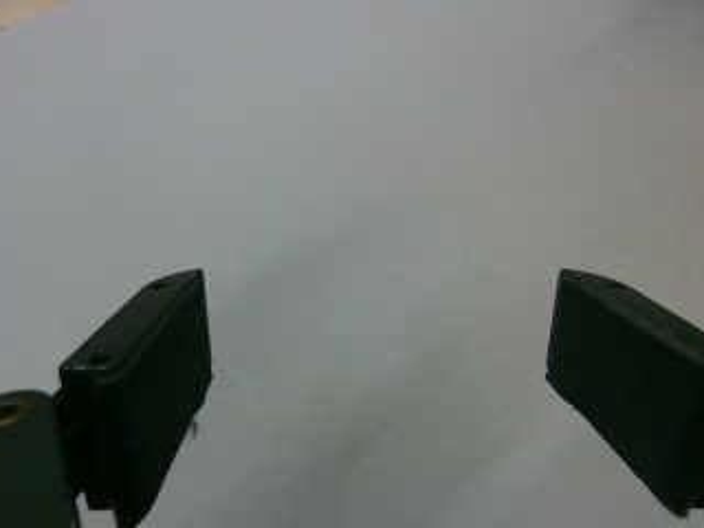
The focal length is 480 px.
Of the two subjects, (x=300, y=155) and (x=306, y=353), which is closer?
(x=306, y=353)

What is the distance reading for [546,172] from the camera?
0.706ft

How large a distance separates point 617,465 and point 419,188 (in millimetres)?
127

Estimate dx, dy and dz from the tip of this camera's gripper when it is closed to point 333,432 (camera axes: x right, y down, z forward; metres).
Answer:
(-0.014, 0.048, 0.040)

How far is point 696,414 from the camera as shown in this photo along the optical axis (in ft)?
0.22

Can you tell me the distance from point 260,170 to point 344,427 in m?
0.13

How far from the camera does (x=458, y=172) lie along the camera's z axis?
0.22 meters

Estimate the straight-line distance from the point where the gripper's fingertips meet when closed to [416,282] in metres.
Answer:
0.07

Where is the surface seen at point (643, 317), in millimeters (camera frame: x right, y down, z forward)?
(47, 9, 78)

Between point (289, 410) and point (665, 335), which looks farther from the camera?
point (289, 410)

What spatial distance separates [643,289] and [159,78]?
0.27 metres

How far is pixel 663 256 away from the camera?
7.34 inches

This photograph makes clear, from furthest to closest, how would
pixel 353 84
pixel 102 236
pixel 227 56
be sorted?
pixel 227 56 > pixel 353 84 > pixel 102 236

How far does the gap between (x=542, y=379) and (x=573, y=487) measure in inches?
1.31

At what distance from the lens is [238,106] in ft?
0.84

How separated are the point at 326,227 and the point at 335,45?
145 millimetres

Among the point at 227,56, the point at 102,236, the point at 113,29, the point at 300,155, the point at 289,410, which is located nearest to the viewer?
the point at 289,410

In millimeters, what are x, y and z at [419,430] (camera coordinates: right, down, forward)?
(21, 53, 152)

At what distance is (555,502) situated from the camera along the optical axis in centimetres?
13.8

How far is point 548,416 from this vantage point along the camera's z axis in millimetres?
152

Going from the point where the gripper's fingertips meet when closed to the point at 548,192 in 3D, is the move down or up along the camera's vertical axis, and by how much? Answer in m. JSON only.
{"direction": "up", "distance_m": 0.038}

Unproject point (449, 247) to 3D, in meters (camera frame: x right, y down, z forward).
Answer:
(0.039, -0.007, 0.194)

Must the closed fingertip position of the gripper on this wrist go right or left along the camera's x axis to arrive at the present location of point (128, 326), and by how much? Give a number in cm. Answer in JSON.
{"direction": "left", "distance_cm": 4.4}

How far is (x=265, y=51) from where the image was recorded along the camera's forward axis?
0.29m

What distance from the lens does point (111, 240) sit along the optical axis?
0.20 metres

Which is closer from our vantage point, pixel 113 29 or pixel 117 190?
pixel 117 190

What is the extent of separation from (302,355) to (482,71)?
0.19m
